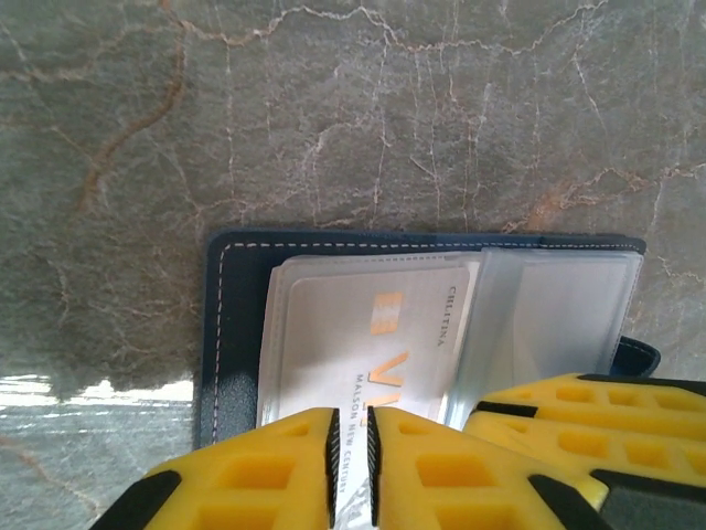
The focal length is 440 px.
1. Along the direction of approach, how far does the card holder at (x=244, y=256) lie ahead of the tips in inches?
0.7 inches
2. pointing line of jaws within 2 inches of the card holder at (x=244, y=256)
Yes
